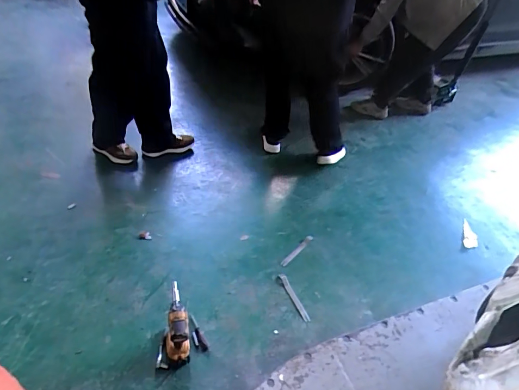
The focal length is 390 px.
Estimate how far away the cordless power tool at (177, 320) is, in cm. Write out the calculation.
Opposite edges: (175, 280), (157, 369)
True span across the view ≈ 30.9 cm
Apparent span = √((175 − 157)² + (369 − 280)²) = 91 px
Distance from the camera = focal length × true span / apparent span = 390 × 30.9 / 91 = 132.4 cm
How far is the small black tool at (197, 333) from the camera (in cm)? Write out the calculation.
Opposite edges: (189, 314), (206, 351)
True span across the view ≈ 15.4 cm
Apparent span = √((206 − 189)² + (351 − 314)²) = 41 px
Distance from the camera = focal length × true span / apparent span = 390 × 15.4 / 41 = 146.5 cm
